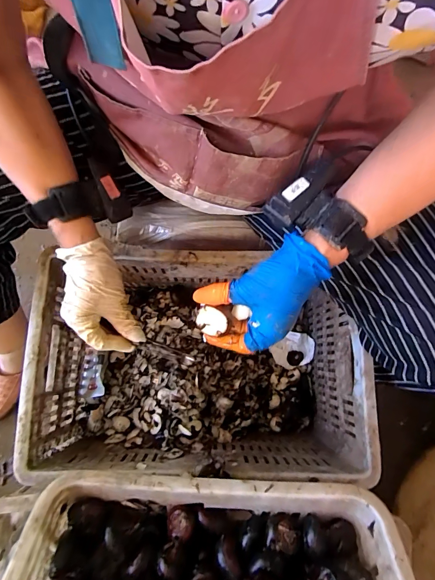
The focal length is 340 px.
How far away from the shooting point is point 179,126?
0.305m

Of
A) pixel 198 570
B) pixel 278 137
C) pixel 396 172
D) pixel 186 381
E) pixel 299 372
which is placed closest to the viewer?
pixel 396 172

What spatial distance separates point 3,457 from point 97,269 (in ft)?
1.898

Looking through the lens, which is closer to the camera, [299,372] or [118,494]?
[118,494]

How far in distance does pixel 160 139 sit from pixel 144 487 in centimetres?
34.7

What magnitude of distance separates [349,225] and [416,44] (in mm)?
126

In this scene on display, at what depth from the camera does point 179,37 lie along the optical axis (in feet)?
0.725

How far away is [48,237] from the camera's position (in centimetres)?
77.1

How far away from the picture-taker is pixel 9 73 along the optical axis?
285 millimetres

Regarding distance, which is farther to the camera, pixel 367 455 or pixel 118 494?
pixel 367 455

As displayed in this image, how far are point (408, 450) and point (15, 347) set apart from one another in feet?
2.607

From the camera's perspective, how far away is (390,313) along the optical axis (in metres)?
0.370

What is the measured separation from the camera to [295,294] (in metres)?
0.309

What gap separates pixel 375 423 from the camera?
44.9 cm

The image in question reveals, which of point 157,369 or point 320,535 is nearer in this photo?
point 320,535

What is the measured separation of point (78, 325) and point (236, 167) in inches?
9.03

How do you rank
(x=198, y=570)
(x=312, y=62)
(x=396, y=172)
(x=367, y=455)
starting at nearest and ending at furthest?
(x=312, y=62)
(x=396, y=172)
(x=198, y=570)
(x=367, y=455)

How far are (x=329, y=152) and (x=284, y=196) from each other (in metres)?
0.072

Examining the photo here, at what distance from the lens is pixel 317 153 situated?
0.337 meters

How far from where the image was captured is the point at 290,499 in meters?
0.344

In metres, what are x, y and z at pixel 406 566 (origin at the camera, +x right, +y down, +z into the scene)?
(0.168, 0.245, 0.301)

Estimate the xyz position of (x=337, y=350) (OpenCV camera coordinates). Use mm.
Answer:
(192, 97, 542)

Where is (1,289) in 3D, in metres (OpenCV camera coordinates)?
(-0.315, -0.001, 0.496)
